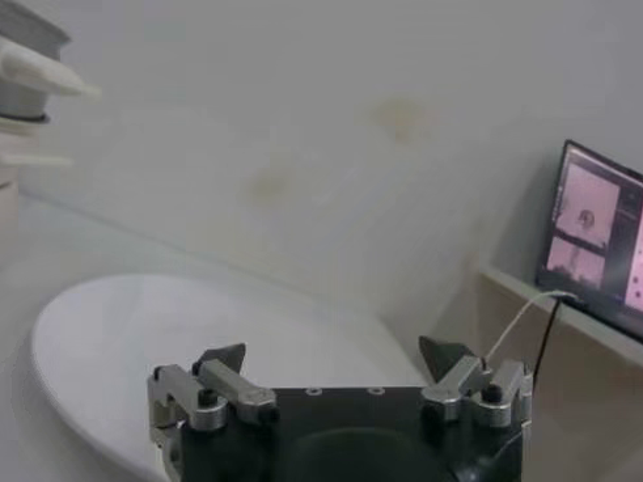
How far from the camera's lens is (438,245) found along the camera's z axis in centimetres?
76.9

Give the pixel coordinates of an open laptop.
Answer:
(631, 248)

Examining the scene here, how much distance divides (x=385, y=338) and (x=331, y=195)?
0.805 feet

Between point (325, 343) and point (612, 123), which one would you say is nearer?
point (325, 343)

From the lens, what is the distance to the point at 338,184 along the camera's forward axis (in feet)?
2.339

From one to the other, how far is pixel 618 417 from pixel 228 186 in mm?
894

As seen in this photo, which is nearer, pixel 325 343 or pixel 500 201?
pixel 325 343

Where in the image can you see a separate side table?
(600,354)

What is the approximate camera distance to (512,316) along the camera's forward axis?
0.765 m

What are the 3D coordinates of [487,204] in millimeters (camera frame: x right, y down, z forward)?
(295, -64, 771)

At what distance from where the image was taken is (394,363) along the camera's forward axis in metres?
0.587

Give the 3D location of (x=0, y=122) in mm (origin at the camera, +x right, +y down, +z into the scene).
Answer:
(-219, -81, 290)

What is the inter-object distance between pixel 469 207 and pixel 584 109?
0.271 meters

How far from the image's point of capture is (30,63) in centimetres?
27.0

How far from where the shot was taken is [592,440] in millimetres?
872

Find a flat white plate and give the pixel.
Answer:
(195, 347)

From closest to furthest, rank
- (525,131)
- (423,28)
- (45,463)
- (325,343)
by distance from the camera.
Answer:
(45,463)
(325,343)
(423,28)
(525,131)

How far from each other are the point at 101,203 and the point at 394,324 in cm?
52.9

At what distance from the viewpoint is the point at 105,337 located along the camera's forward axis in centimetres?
34.1

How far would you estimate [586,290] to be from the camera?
2.330 ft
